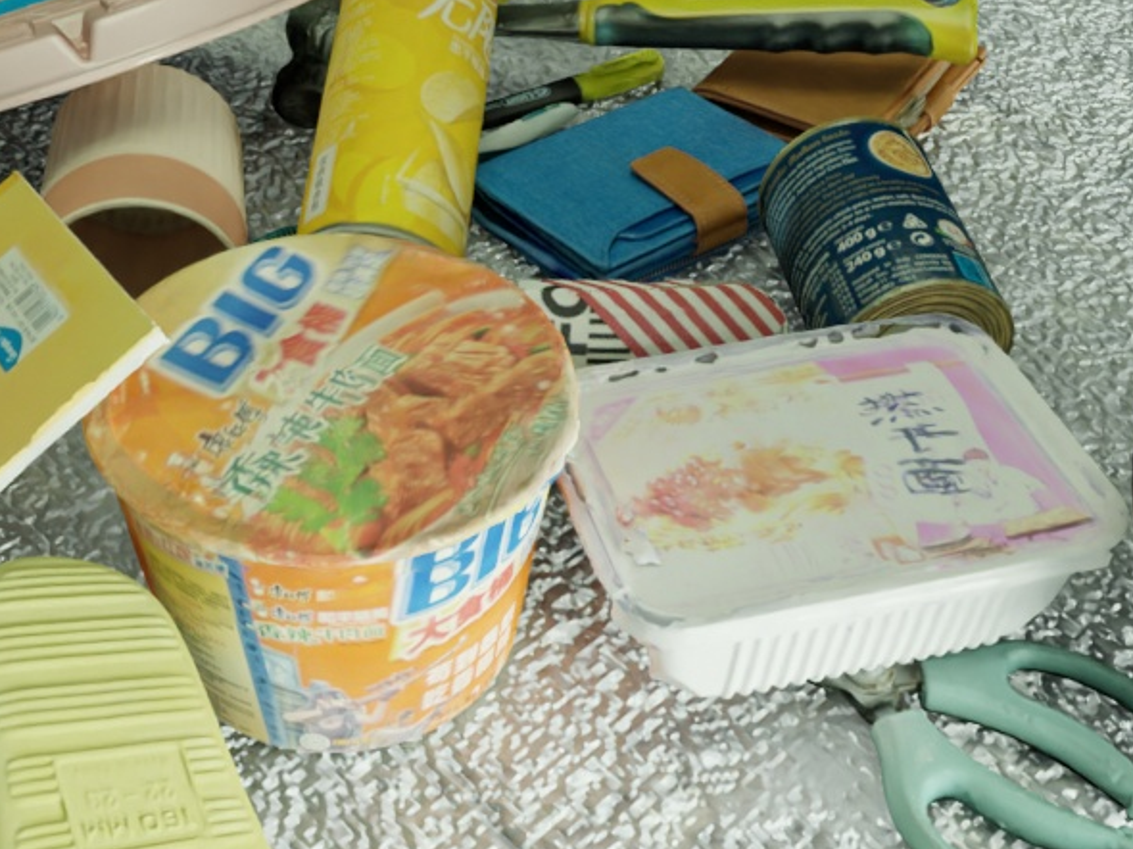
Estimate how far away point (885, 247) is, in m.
0.672
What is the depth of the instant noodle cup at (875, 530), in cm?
59.9
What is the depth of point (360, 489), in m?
0.515
